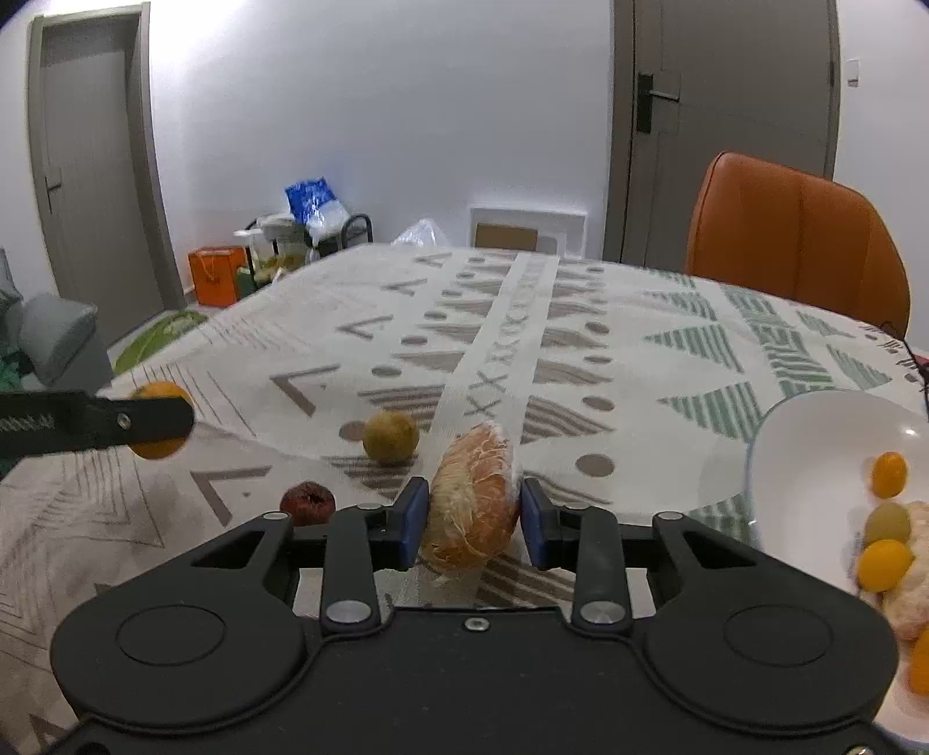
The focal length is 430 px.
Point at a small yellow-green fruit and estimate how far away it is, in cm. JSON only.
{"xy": [391, 436], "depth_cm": 19.9}
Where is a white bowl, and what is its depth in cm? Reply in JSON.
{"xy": [813, 453], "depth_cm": 17.0}
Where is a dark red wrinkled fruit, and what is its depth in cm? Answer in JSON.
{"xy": [308, 500], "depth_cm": 16.5}
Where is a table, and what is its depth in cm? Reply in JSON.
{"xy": [581, 360], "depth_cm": 27.7}
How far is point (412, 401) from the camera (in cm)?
23.9
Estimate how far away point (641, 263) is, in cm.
155.3
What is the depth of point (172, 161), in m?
1.821
